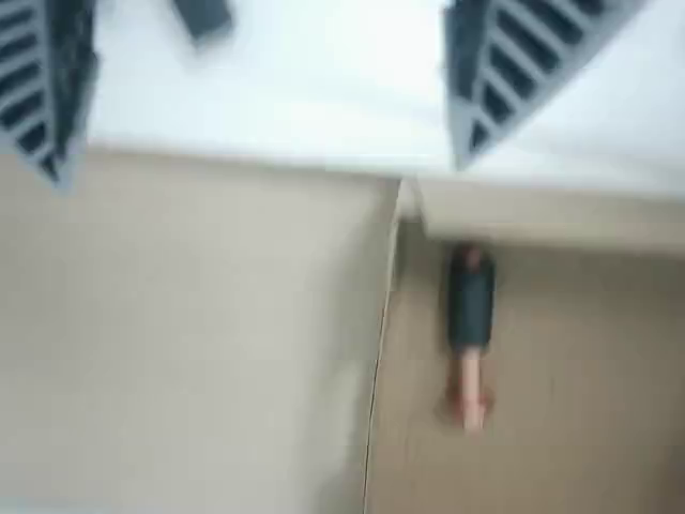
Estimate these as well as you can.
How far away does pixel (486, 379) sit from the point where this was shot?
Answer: Looks like 0.317 m.
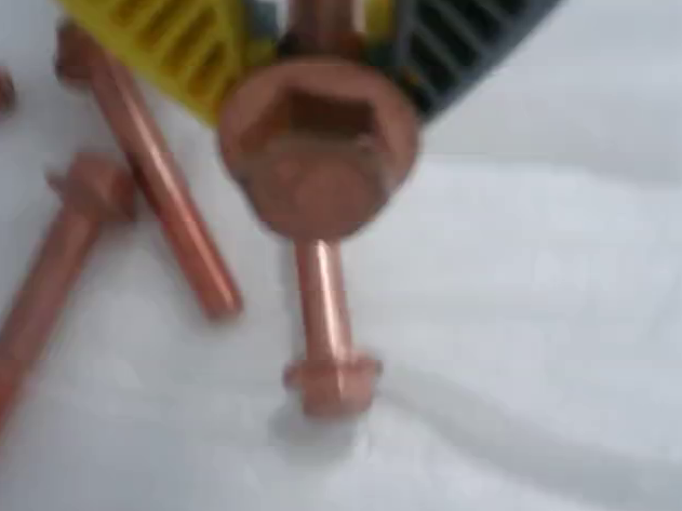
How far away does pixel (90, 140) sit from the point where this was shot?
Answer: Looks like 0.201 m.
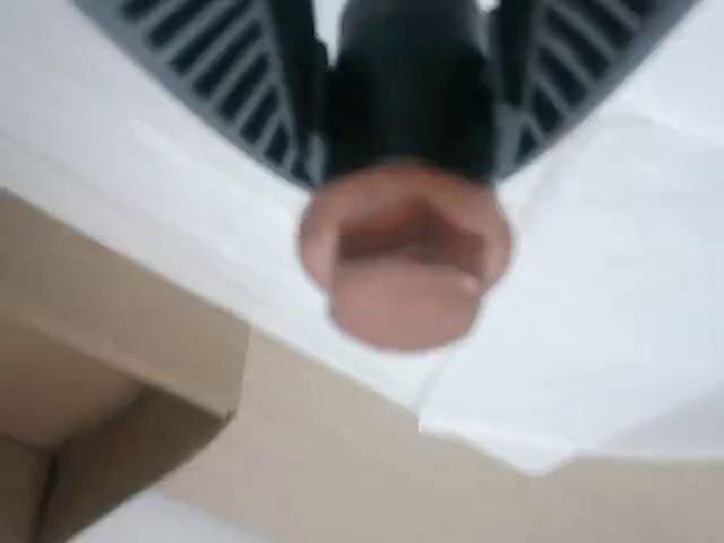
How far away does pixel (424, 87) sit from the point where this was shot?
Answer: Looks like 0.136 m.
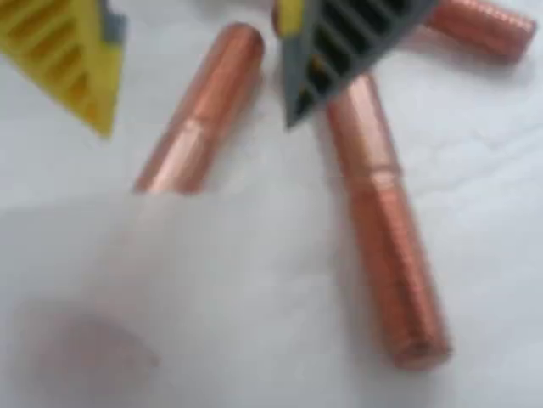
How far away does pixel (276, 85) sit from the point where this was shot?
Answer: Looks like 0.129 m.
